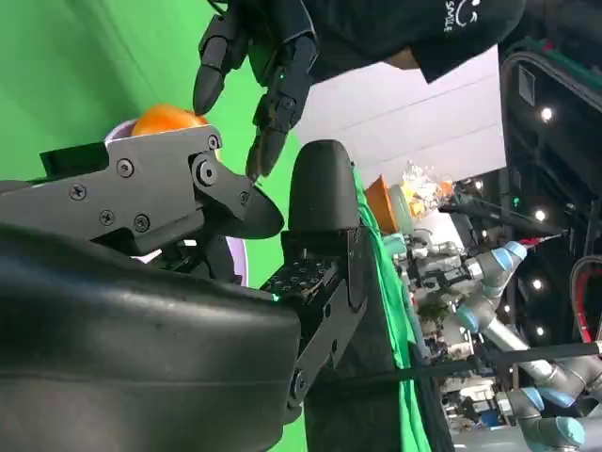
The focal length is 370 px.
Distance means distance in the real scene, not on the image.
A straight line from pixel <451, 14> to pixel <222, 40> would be 55 centimetres long.
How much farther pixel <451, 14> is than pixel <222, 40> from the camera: 37 centimetres.
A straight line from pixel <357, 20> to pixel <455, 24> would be 18 centimetres long.
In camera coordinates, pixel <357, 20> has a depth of 68 centimetres.
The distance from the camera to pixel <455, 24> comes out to 68 centimetres.
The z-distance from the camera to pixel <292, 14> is 28 centimetres.
